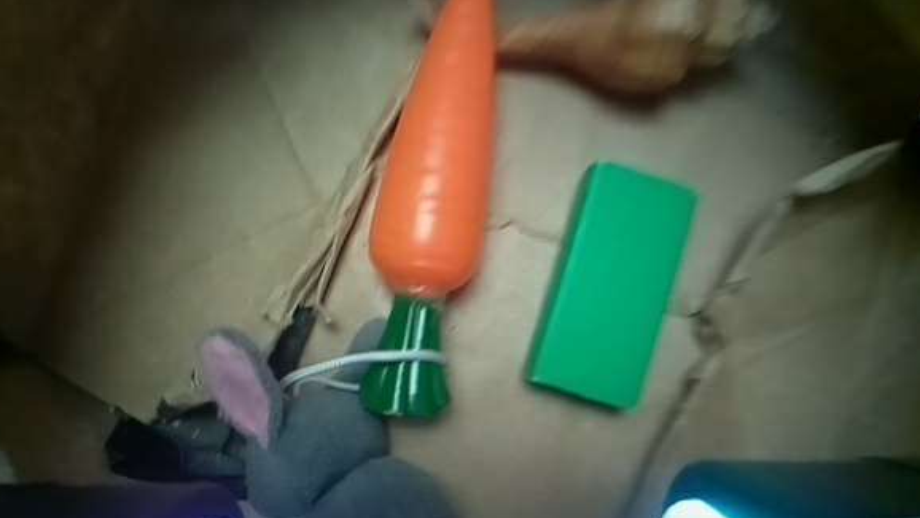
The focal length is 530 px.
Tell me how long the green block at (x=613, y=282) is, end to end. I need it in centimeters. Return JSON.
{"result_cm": 6.2}
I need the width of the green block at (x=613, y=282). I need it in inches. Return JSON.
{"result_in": 1.2}
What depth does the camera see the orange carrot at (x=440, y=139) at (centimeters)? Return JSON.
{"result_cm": 13.3}
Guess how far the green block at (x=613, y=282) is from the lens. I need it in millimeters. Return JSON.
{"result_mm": 138}
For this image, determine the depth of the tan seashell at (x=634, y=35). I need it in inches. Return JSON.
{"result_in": 5.3}
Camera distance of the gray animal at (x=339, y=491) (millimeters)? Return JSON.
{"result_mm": 120}
